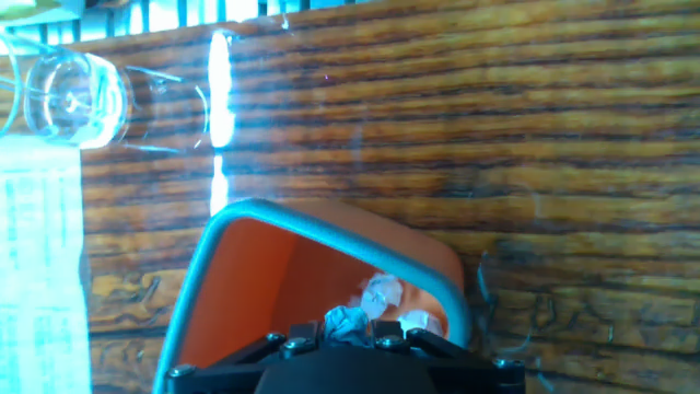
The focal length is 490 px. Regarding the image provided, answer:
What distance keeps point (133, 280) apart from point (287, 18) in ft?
0.929

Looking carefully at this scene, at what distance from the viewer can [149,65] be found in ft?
1.505

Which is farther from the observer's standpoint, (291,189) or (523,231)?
(291,189)

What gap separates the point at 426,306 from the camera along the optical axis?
38.8cm

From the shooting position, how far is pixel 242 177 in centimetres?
43.8

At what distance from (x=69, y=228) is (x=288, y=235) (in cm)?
23.9

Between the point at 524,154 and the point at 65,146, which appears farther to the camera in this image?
the point at 65,146

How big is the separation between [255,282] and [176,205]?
131mm

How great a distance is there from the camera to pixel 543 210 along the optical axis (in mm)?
370

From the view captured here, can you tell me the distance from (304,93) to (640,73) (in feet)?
0.828

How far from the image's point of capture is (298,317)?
42.4cm

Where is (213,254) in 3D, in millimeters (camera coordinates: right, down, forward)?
(-82, 36, 289)

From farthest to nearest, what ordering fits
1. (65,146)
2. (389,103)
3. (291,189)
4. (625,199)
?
1. (65,146)
2. (291,189)
3. (389,103)
4. (625,199)

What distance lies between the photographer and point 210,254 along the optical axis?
0.287 m

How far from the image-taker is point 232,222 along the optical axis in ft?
0.937

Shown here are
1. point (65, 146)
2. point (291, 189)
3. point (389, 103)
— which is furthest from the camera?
point (65, 146)

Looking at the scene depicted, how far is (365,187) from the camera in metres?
0.407

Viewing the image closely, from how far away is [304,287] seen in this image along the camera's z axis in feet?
1.384

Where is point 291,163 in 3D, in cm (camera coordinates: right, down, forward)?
(-5.3, -2.5, 42.5)

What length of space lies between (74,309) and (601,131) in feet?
1.647

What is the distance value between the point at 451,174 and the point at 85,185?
1.153 feet

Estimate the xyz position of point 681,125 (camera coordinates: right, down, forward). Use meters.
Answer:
(0.227, -0.046, 0.343)

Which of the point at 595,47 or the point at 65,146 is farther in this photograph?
the point at 65,146
